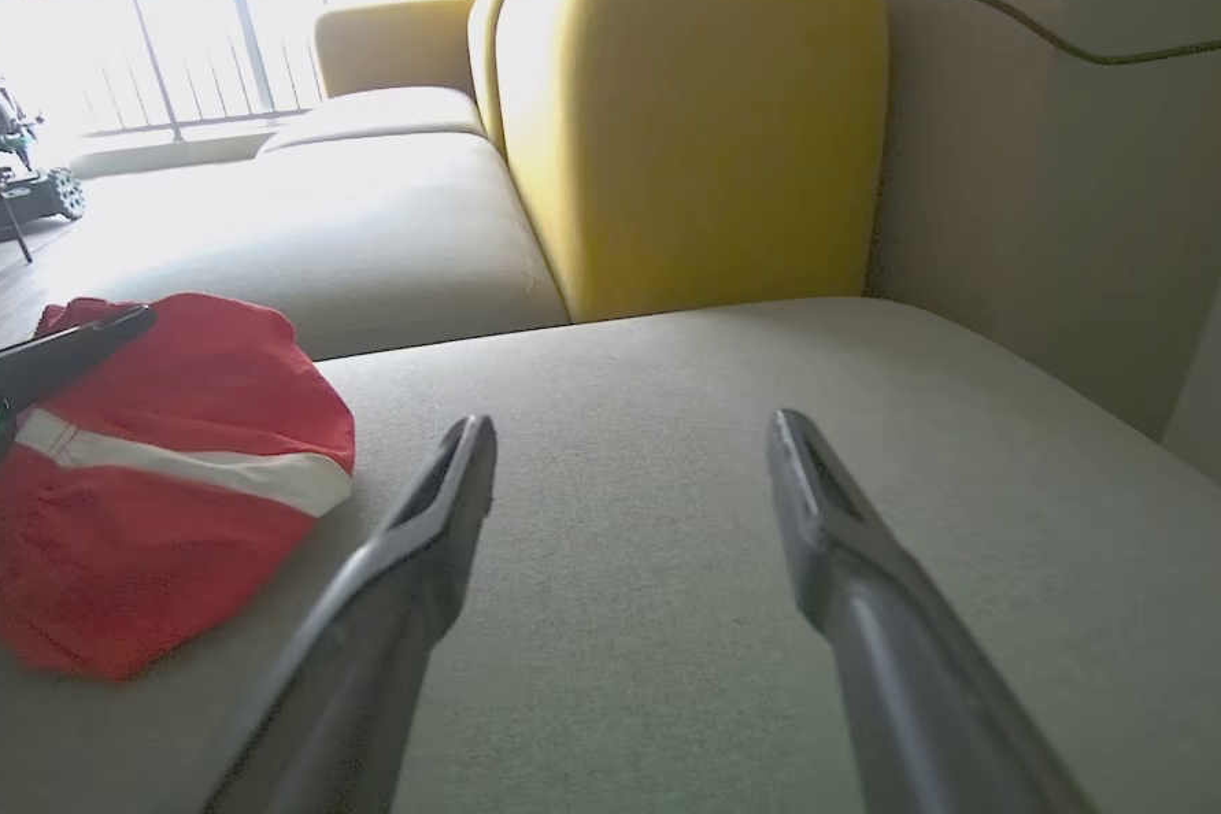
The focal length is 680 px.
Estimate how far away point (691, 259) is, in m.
0.675
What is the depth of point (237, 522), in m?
0.282
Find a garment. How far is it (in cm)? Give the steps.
Position in the image: (165, 483)
Edge pixels: (49, 398), (255, 591)
Span in the image = sqrt((255 - 49)^2 + (591 - 398)^2) = 282 px
Physical span ≈ 12.3 cm
Distance = focal length * physical span / span in the image = 680 * 12.3 / 282 = 29.7 cm
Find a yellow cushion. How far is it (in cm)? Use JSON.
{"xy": [695, 34], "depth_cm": 59.0}
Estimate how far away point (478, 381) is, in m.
0.458
